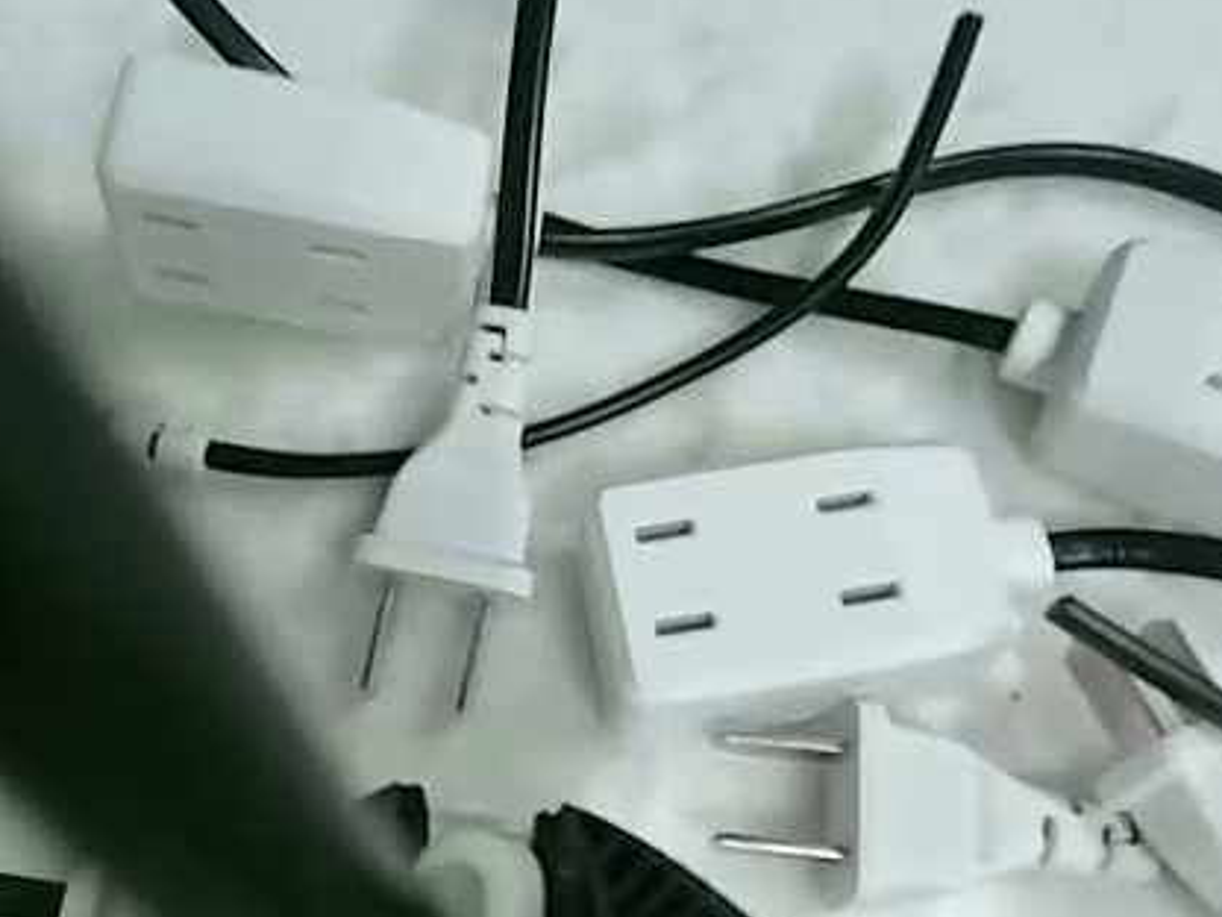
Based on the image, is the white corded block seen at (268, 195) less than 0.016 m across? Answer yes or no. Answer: No
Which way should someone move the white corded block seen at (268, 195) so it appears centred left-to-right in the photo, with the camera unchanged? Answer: Right
